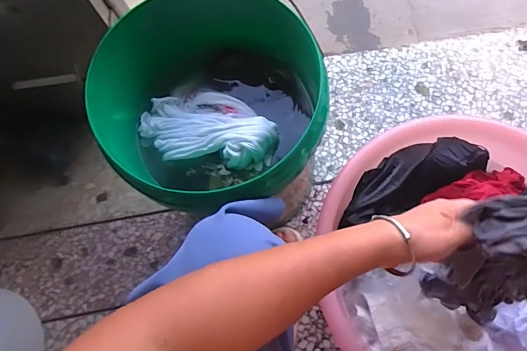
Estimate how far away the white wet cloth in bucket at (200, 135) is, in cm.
60.5
